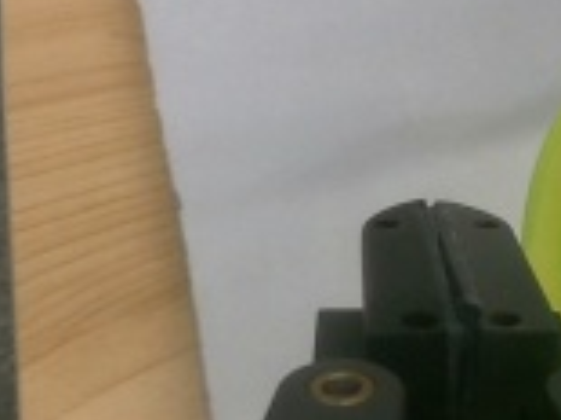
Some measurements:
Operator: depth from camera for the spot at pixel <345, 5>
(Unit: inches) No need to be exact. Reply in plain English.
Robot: Around 8in.
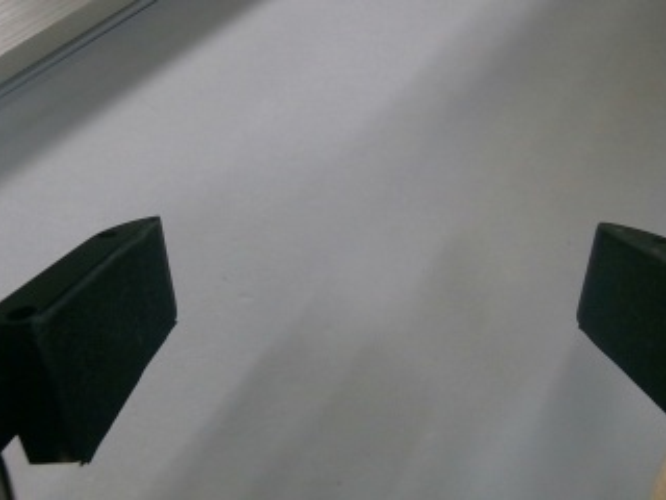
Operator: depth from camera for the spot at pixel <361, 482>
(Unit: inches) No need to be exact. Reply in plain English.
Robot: Around 5in.
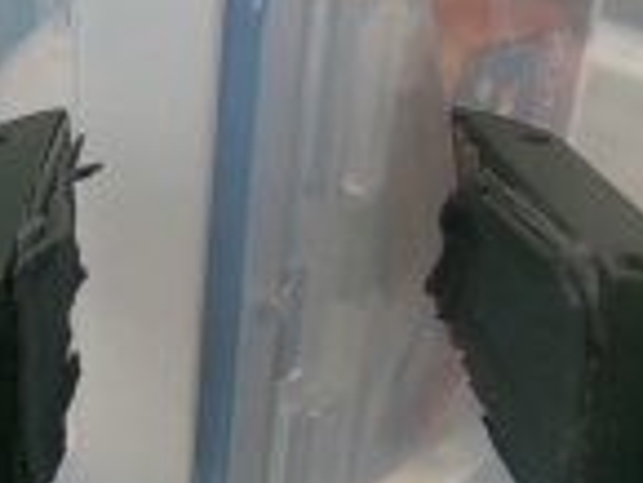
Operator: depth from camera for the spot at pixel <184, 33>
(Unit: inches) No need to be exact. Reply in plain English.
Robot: Around 4in.
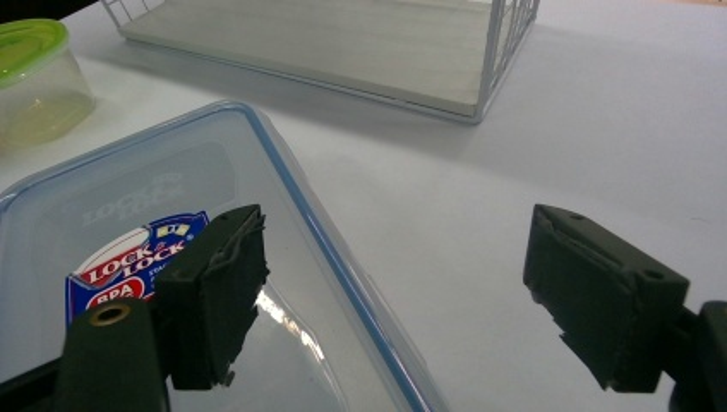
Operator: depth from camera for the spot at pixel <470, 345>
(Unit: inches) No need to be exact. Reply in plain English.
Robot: Around 7in.
